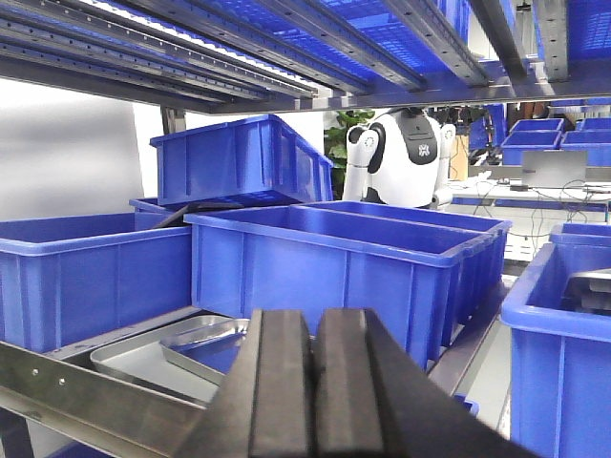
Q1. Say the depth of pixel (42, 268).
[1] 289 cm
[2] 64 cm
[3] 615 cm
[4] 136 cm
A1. 2

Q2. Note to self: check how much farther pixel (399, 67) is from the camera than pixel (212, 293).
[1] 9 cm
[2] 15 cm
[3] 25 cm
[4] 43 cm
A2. 2

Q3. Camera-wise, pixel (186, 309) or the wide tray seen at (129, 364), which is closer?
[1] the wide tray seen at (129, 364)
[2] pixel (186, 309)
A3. 1

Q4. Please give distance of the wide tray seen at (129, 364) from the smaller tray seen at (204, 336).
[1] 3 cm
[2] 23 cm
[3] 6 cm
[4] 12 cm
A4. 4

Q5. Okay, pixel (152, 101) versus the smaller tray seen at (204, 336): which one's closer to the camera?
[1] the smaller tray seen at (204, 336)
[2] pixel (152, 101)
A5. 1

